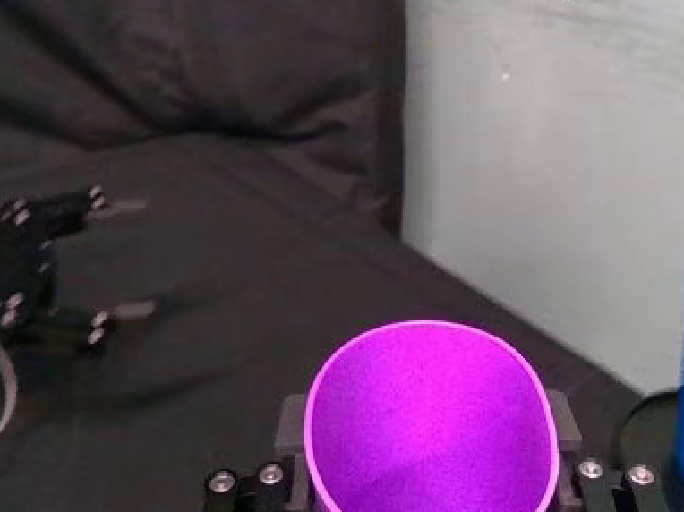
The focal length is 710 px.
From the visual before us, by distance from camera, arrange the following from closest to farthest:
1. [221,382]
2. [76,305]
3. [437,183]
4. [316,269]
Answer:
1. [221,382]
2. [76,305]
3. [316,269]
4. [437,183]

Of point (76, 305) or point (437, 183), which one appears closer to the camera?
point (76, 305)

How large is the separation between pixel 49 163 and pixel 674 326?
27.63 inches

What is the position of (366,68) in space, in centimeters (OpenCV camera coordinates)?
(2.9, -22.2, 82.1)

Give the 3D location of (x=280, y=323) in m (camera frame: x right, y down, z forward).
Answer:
(-0.045, 0.049, 0.533)

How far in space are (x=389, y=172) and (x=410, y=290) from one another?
0.351 m

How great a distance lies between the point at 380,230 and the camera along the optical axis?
651 mm

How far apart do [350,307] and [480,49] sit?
0.470 m

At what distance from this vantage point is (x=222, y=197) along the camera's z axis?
71.5 centimetres

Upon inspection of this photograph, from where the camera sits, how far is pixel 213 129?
2.782 ft

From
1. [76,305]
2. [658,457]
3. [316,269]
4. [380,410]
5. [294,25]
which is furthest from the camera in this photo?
[294,25]

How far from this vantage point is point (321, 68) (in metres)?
0.805

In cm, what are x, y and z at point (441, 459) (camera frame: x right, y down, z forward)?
(2.4, 4.9, 17.6)

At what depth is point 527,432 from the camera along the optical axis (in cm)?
15.7

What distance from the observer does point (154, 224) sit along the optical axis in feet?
2.183

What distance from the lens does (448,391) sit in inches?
6.65

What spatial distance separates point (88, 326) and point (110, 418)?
102 mm

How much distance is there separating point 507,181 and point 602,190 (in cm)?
15.1

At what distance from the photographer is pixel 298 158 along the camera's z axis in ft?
2.791

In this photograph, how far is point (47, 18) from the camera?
71.2 cm

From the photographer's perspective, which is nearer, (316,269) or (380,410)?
(380,410)

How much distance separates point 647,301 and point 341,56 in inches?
17.35

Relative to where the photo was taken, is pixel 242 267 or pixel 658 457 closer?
pixel 658 457
